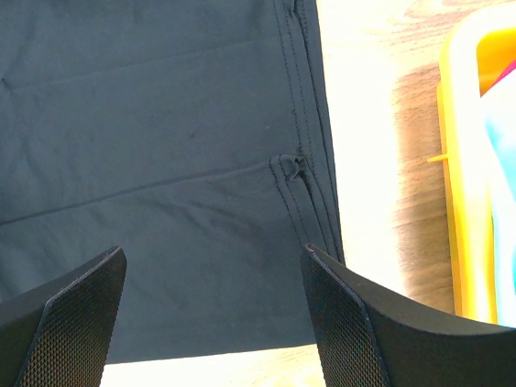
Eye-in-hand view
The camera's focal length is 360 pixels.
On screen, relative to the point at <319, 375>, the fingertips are higher.
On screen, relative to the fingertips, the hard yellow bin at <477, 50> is higher.
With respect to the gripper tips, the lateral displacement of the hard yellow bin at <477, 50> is 12.5 cm to the right.
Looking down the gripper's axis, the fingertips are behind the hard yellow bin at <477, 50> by 8.0 cm.
